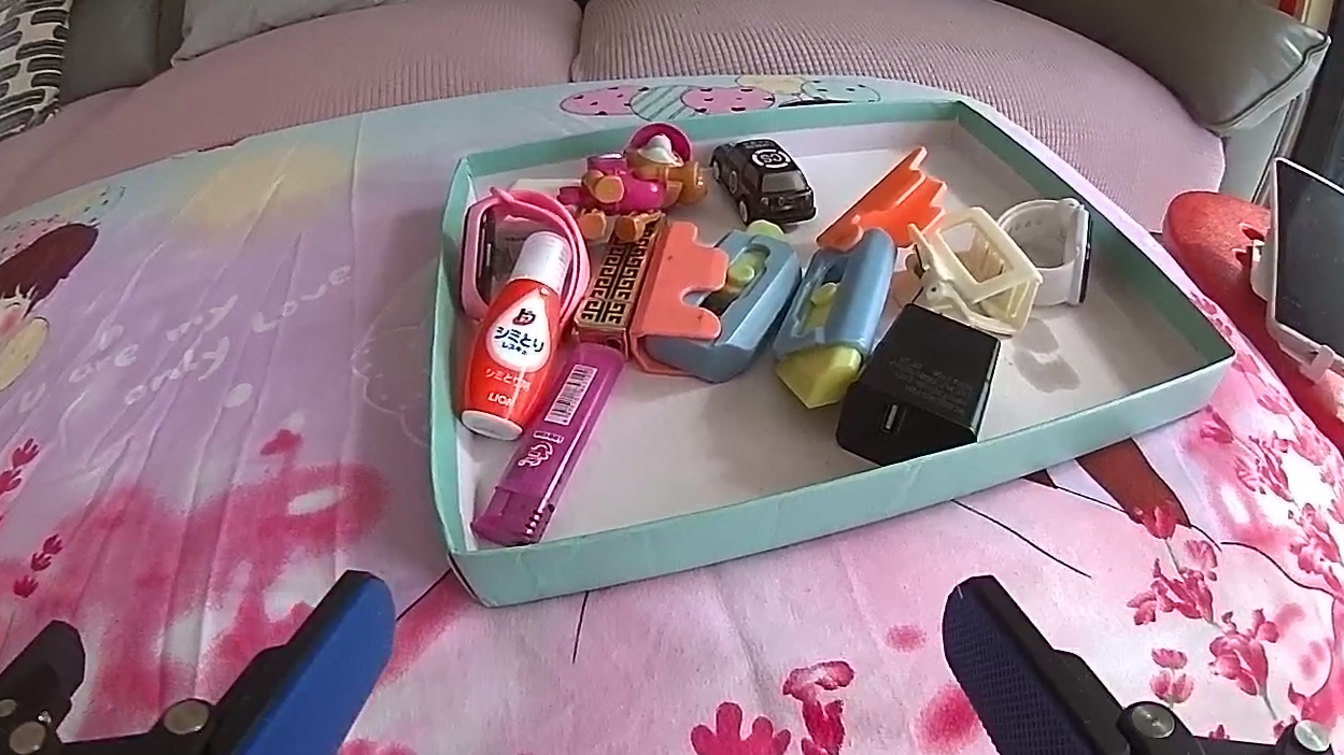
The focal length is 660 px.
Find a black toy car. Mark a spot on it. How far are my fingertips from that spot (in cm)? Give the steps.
Where the fingertips would meet: pixel (668, 566), depth: about 12.9 cm
Black toy car: pixel (767, 185), depth: about 28.1 cm
Ahead = object depth - fingertip depth = 28.1 - 12.9 = 15.2 cm
Right of the fingertips: about 4.5 cm
Down from the fingertips: about -12.4 cm
Straight-line distance = sqrt(ahead^2 + right^2 + down^2) = sqrt(15.2^2 + 4.5^2 + (-12.4)^2) = 20.1 cm
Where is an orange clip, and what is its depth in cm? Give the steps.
Location: (899, 204)
Edges: (867, 191), (912, 240)
Size in pixels = sqrt((912 - 867)^2 + (240 - 191)^2) = 67 px
Real size: about 2.6 cm
Distance = focal length * real size / size in pixels = 660 * 2.6 / 67 = 25.6 cm
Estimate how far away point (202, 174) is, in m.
0.390
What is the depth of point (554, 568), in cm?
16.3
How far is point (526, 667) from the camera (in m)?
0.159
